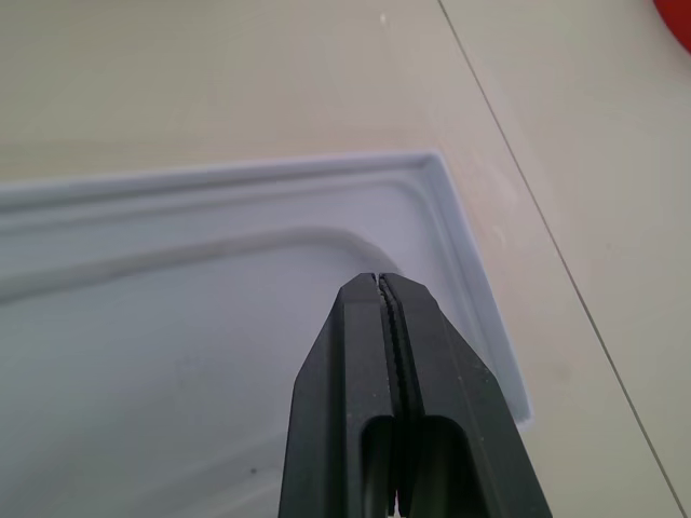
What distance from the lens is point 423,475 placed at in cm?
6.1

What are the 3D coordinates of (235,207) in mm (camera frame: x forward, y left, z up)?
(130, 32, 16)

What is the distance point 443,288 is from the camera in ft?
0.50

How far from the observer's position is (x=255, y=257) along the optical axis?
0.13 metres

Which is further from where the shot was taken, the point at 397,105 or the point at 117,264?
the point at 397,105

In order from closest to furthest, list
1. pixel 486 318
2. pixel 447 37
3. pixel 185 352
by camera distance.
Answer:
pixel 185 352, pixel 486 318, pixel 447 37

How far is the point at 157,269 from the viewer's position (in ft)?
0.38

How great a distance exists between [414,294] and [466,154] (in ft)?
0.43

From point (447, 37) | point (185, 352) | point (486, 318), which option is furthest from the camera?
point (447, 37)

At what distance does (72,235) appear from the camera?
0.11 m

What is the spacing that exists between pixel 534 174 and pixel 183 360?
184mm

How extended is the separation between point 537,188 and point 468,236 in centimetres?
6.8

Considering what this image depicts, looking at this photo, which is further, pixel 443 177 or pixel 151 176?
pixel 443 177

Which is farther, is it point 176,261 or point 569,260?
point 569,260

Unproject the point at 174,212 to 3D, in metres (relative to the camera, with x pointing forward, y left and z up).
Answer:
(0.121, 0.047, 0.013)

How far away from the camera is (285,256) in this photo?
0.436 ft

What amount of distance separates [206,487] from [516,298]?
13.2 centimetres

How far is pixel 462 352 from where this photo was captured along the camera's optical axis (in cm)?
6.9

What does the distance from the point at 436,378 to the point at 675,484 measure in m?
0.19

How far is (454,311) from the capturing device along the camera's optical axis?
151 millimetres

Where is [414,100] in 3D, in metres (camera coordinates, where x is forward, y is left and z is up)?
(0.188, -0.033, 0.070)

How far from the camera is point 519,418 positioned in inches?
6.01

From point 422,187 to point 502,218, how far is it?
4.5 cm
